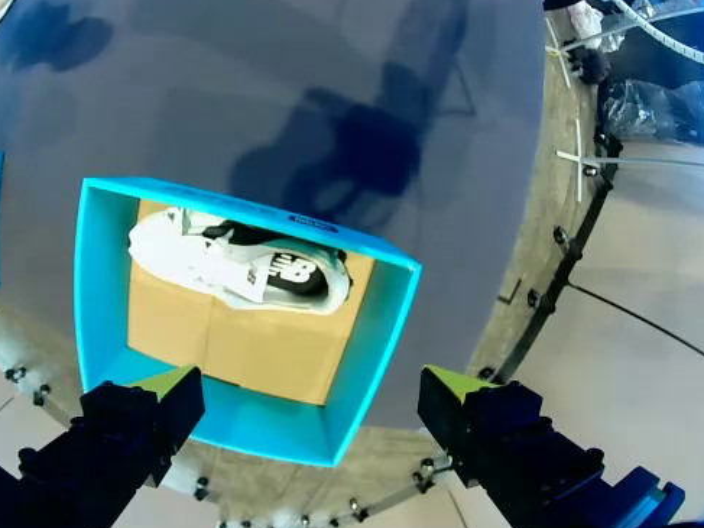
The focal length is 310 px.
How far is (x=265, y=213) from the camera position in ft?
1.009

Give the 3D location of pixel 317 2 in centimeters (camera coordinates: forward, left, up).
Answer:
(33.3, 3.7, 39.3)

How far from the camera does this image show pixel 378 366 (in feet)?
1.077

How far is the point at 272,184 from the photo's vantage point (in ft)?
1.287

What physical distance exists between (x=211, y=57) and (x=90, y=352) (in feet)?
1.474

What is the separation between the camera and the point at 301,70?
35.9 cm

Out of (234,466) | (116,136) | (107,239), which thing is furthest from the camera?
(234,466)

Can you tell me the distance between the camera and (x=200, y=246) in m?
0.314

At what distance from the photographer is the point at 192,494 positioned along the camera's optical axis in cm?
144.0

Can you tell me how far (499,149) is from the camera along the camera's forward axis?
17.05 inches

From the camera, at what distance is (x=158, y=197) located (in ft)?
0.799

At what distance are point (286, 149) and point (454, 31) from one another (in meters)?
0.348

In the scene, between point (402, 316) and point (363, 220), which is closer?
point (402, 316)

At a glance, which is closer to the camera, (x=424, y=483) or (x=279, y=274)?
(x=279, y=274)

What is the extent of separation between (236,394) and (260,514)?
2.068 meters

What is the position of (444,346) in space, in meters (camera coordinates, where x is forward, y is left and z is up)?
(0.499, -0.162, -0.141)

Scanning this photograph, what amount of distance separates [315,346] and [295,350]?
3.2 cm

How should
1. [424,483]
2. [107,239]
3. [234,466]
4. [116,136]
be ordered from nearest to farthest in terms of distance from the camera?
[107,239] < [116,136] < [234,466] < [424,483]

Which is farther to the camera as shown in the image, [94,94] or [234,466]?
[234,466]

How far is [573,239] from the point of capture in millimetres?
1391

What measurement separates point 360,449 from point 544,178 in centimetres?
175.8

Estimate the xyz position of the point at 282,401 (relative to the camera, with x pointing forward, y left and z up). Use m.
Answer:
(0.459, 0.109, -0.228)

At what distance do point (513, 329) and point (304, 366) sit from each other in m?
1.437
